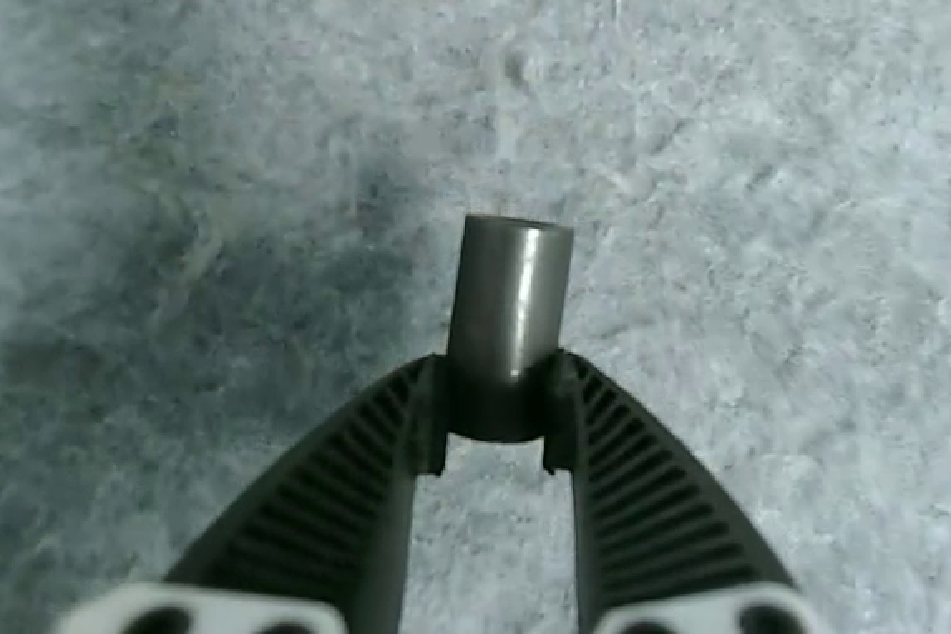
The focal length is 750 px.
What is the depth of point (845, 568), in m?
0.174
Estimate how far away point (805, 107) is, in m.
0.214
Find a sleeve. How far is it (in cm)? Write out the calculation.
Position in the image: (513, 302)
Edge pixels: (489, 440), (520, 220)
Size in pixels = √((520 - 489)² + (440 - 220)²) = 222 px
Physical size ≈ 3.7 cm
Depth = focal length · physical size / size in pixels = 750 · 3.7 / 222 = 12.5 cm
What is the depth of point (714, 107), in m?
0.209
